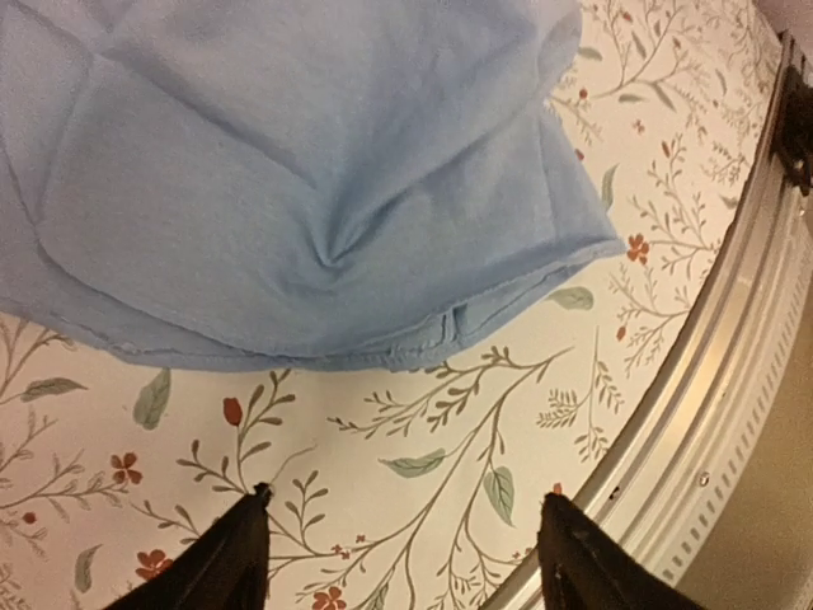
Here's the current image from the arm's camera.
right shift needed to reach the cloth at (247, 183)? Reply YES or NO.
NO.
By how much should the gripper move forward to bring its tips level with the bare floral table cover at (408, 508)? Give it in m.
0.054 metres.
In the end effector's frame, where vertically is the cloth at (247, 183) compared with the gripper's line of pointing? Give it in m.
Up 0.059 metres.
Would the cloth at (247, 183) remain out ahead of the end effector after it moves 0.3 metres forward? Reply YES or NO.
NO.
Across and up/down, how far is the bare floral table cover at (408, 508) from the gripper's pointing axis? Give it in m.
Right 0.002 metres; down 0.068 metres.
